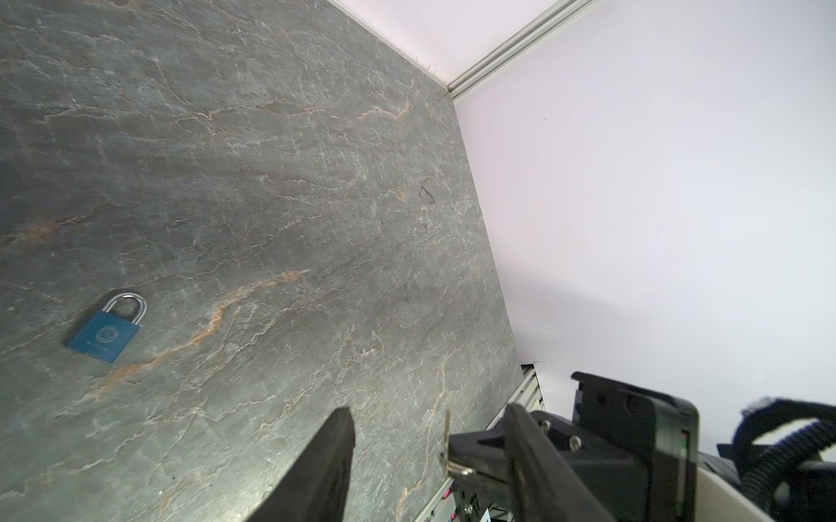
fingers to the blue metal padlock at pixel (105, 331) how far
a: 0.389 m
b: 0.229 m
Answer: b
